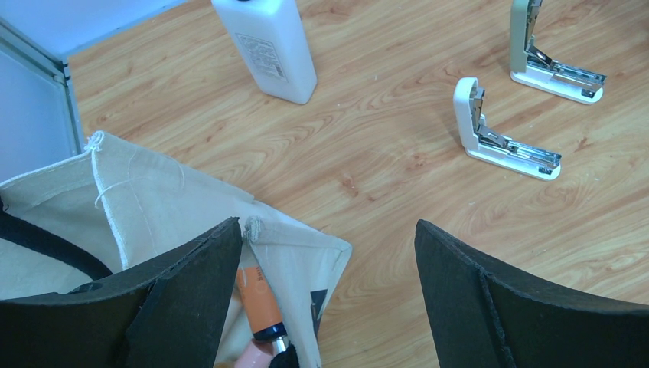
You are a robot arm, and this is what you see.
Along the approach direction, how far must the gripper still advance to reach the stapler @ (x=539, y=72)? Looks like 282mm.
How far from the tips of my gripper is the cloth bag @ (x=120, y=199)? It measures 117mm.
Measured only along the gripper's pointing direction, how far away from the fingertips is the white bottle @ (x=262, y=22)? 246mm more.
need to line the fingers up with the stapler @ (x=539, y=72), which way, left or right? My answer: right.
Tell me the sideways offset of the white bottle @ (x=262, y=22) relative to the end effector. Something like 65mm to the left.
